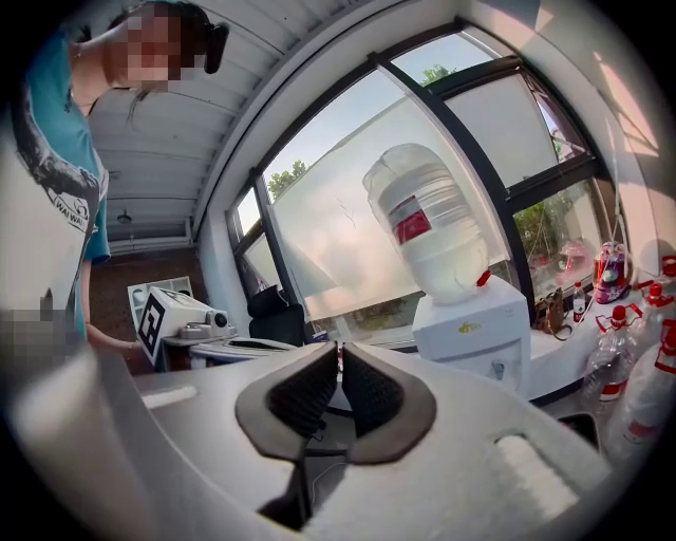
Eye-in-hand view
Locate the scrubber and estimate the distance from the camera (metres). No scrubber visible
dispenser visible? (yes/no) Yes
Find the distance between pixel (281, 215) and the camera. 1.51 m
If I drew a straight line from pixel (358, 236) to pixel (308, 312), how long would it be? 0.88 m
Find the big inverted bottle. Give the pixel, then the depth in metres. (428, 222), 0.35 m
